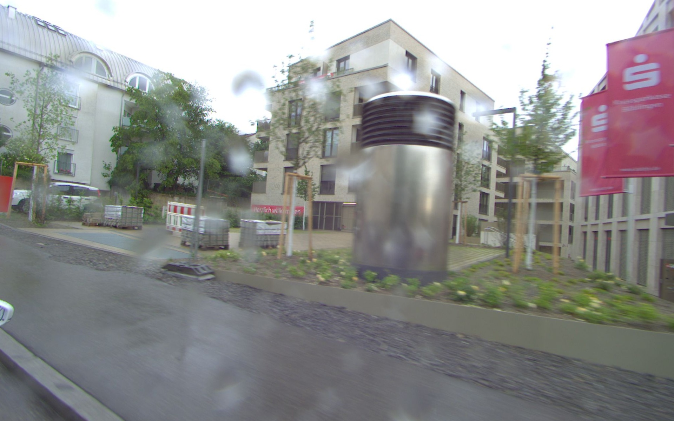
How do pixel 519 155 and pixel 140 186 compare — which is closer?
pixel 519 155

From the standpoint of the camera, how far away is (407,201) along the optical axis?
5.67 m

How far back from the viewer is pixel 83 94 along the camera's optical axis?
98.4 ft

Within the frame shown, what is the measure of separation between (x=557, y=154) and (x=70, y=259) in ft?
32.9

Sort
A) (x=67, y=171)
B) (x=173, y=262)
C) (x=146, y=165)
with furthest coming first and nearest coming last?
(x=146, y=165) > (x=67, y=171) > (x=173, y=262)

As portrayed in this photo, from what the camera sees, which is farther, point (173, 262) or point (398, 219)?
point (173, 262)

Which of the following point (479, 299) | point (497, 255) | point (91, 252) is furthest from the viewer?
point (497, 255)

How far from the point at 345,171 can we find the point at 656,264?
19.4 m

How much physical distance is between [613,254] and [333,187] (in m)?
20.4

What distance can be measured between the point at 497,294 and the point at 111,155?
3745cm

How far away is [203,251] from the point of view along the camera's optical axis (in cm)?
913

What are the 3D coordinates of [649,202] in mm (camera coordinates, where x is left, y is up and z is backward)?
(-17955, 974, -20019)

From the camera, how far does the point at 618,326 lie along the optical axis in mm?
4180

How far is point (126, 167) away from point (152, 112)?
17.0 ft

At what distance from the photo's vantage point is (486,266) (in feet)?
28.4

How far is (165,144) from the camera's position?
30192 mm

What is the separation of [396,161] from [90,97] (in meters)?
34.9

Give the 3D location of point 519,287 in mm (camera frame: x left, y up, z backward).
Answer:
(-2717, -975, -5211)

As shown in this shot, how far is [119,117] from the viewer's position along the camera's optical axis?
33310 mm

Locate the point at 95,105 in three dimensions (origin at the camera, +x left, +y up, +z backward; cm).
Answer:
(2157, 978, -3077)

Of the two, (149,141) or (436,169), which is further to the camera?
(149,141)

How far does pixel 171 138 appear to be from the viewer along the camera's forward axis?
30.1 metres

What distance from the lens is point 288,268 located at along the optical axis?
6.34 metres
